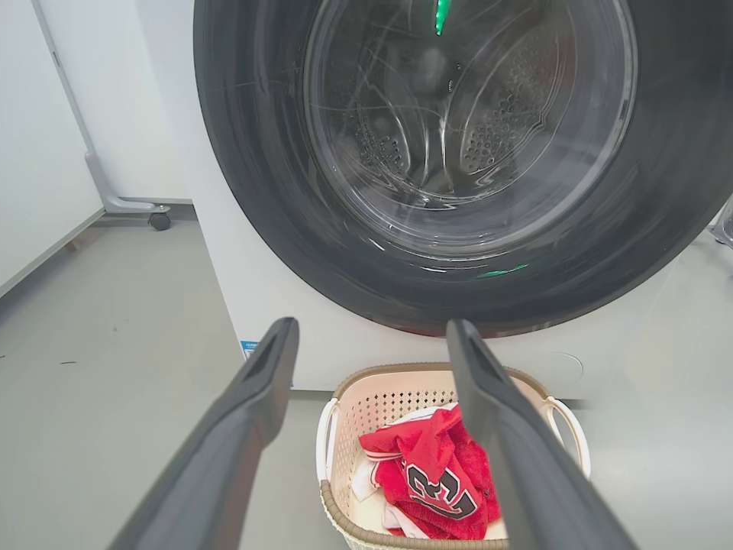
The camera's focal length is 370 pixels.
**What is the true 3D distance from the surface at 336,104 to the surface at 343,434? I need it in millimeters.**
Straight line: 387 mm.

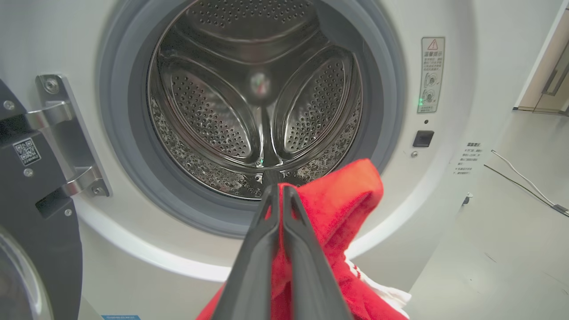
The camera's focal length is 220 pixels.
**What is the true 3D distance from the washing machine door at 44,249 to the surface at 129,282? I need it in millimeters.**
Straight line: 161 mm.

